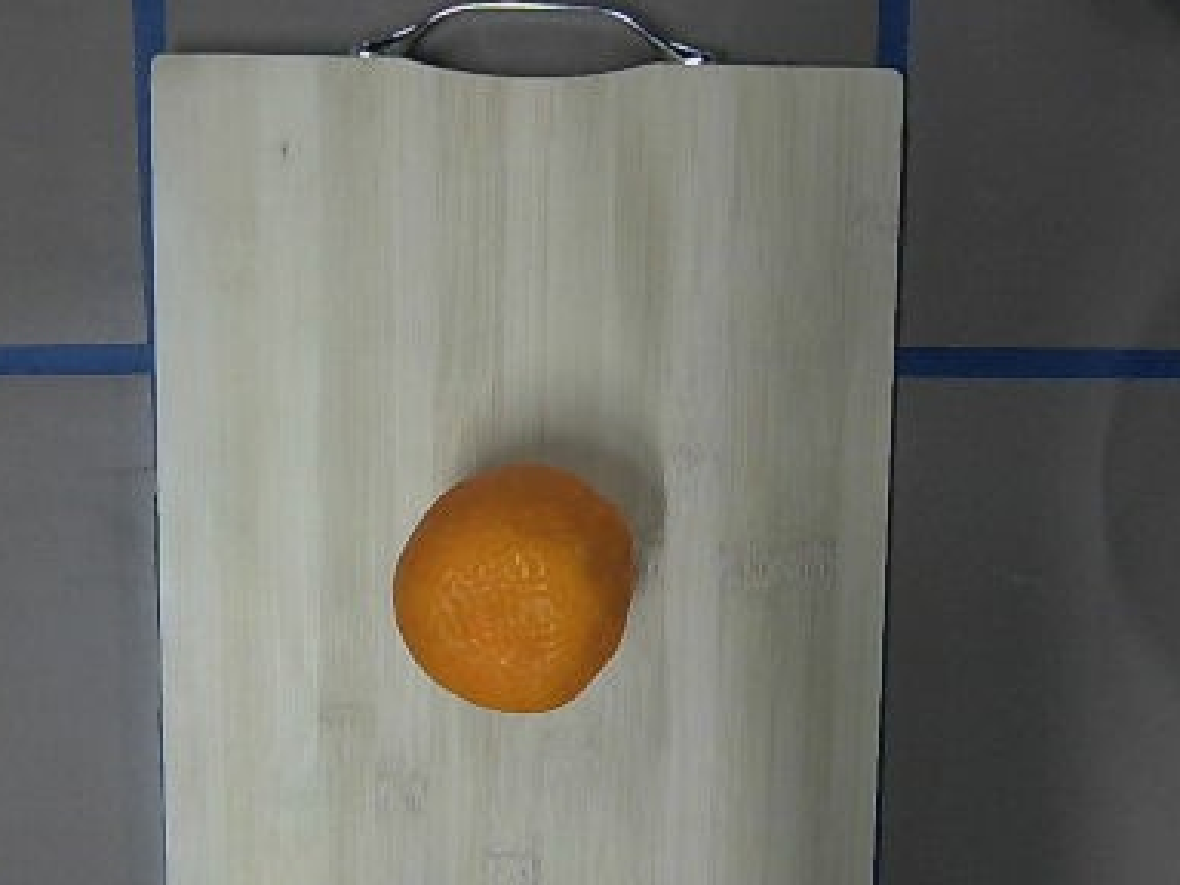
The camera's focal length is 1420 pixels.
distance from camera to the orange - 407 mm
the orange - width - 68 mm
